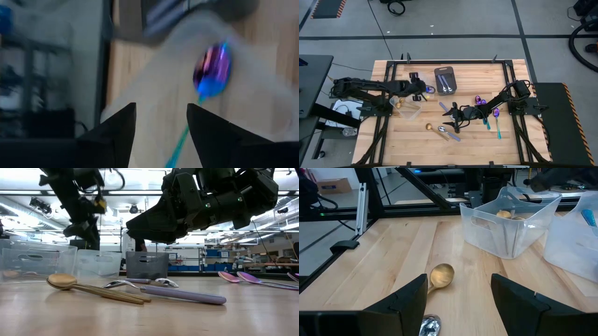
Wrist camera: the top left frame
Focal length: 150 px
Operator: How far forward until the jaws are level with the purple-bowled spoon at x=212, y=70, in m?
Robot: 0.078 metres.
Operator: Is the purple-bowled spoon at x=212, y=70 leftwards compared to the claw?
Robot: No.
